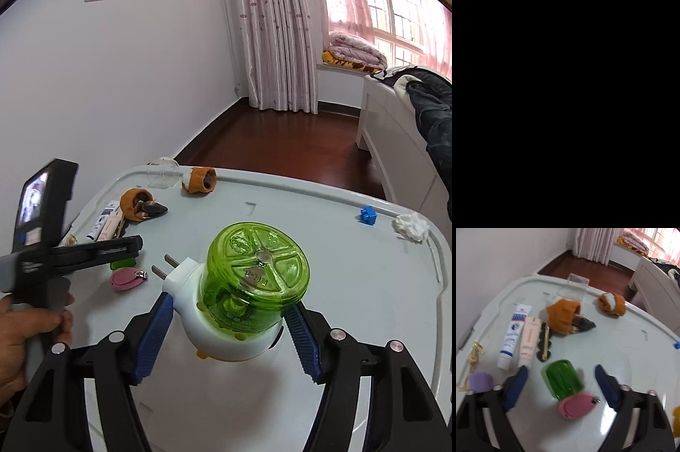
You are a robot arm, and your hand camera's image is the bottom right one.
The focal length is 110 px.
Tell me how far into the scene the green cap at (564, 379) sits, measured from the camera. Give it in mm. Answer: 116 millimetres from the camera.
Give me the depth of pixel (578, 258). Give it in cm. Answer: 129.2 centimetres.
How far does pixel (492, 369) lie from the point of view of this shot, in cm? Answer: About 12.0 centimetres.
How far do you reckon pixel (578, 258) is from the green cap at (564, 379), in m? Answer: Straight line: 1.764 metres.
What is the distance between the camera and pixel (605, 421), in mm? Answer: Somewhere near 109 millimetres.
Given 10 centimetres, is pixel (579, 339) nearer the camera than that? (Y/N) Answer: N.
